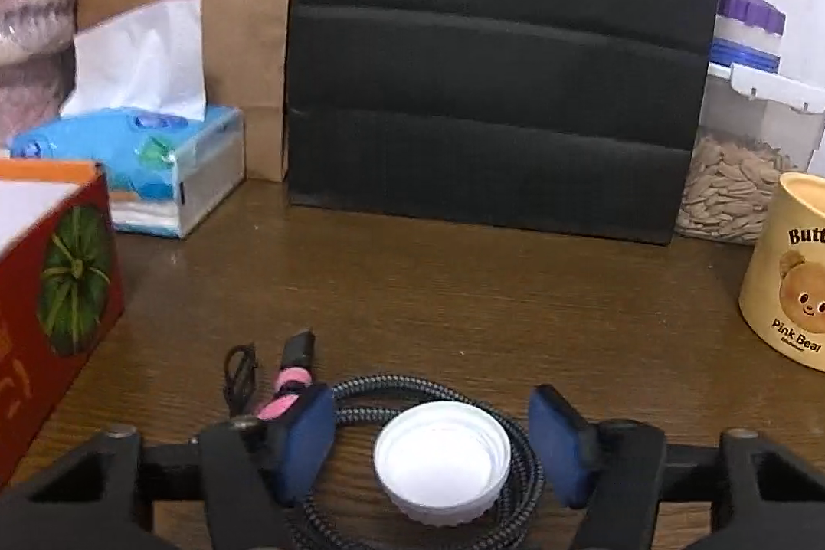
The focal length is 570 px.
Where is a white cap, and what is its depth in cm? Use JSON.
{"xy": [442, 464], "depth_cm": 15.8}
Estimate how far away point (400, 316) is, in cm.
26.4
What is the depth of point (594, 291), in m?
0.300
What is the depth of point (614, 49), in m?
0.309
